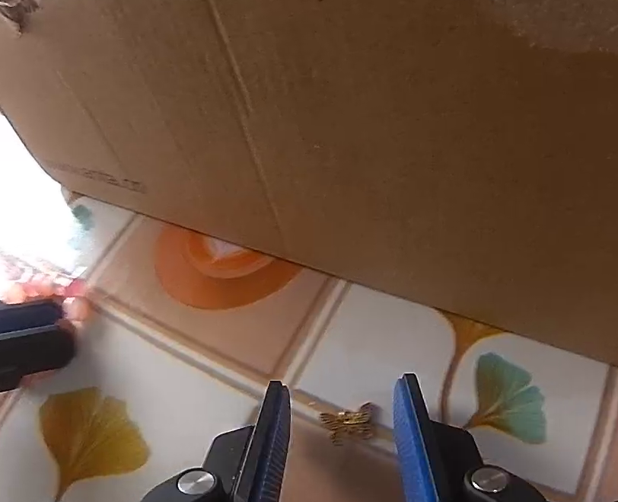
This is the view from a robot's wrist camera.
camera-to-pixel x=96, y=132 distance: 6.1 inches.
distance pixel x=137, y=236 to pixel x=570, y=329: 6.5 inches.
farther-by pixel x=466, y=371 vs pixel x=458, y=436: 1.5 inches.
pixel x=396, y=8 distance from viewpoint: 2.7 inches.
depth of pixel x=137, y=236: 7.4 inches.
pixel x=468, y=155 distance from viewpoint: 3.5 inches.
lens-to-pixel x=570, y=329 distance: 4.5 inches.
